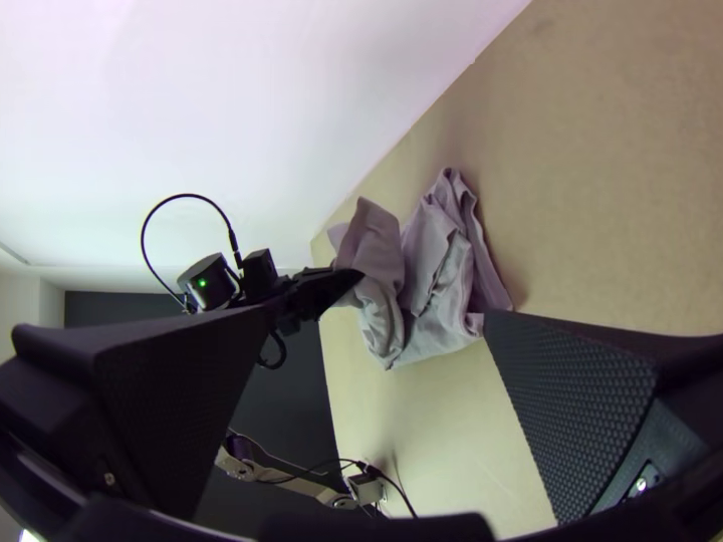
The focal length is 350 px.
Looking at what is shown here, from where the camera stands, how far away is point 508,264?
1.147ft

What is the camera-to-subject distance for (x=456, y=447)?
0.442 metres

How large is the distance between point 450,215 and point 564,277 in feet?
0.548

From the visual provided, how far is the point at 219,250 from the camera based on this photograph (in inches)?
42.33

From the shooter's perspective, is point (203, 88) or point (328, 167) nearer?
point (203, 88)

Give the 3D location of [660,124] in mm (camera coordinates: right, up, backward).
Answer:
(229, 104, -171)

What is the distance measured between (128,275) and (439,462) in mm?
1418

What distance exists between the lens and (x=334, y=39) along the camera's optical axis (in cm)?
34.6

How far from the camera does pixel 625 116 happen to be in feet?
0.657

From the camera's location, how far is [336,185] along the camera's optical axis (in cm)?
72.9

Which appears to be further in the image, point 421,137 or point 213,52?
point 421,137

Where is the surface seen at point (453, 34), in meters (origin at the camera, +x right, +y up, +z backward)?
(0.113, 0.290, -0.342)

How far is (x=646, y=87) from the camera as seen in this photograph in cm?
17.3

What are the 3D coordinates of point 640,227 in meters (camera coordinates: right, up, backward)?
(0.219, 0.027, -0.205)

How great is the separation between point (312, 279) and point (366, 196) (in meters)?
0.304

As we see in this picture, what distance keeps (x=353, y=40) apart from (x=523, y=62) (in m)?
0.204

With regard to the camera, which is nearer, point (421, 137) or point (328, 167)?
point (421, 137)

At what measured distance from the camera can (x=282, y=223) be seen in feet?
3.019

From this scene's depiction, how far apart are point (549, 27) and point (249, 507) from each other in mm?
2039

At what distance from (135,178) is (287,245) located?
0.582 m

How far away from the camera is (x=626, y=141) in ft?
0.672

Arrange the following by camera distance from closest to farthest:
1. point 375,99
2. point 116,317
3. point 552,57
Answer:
point 552,57, point 375,99, point 116,317

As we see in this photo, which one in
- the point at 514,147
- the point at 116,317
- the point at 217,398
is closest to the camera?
the point at 217,398
